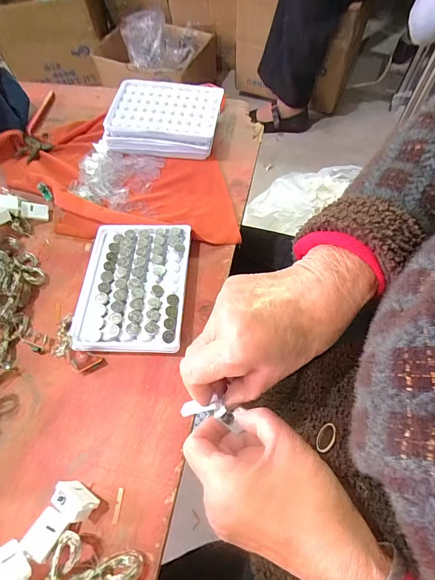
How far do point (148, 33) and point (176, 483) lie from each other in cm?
142.9

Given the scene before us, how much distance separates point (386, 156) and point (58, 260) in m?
0.325

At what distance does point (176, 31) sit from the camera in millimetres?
1300

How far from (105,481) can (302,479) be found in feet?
0.476

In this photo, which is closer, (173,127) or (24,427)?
(24,427)

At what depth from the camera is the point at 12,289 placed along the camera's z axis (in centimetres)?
32.5

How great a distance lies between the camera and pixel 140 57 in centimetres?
131.4

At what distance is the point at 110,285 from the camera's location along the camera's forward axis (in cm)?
31.7

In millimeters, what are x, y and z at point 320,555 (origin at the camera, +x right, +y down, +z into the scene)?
(55, 143, 185)

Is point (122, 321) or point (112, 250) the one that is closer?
point (122, 321)

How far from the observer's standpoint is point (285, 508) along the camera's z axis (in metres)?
0.191

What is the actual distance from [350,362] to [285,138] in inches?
43.32

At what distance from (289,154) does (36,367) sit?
1093 mm

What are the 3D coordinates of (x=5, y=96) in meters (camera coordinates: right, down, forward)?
(-0.275, -0.251, 0.446)

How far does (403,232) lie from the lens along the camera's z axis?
0.236 meters

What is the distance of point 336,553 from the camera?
183 mm

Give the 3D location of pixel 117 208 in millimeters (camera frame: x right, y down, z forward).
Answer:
(-113, -92, 389)

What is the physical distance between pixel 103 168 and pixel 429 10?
84.7 cm

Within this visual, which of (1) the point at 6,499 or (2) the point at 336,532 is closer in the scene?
(2) the point at 336,532

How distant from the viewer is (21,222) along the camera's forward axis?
14.84 inches

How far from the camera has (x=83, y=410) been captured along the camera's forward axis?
278 mm

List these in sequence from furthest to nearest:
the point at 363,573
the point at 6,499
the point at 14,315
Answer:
the point at 14,315, the point at 6,499, the point at 363,573

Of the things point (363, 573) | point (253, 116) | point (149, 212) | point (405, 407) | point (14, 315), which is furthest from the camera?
point (253, 116)
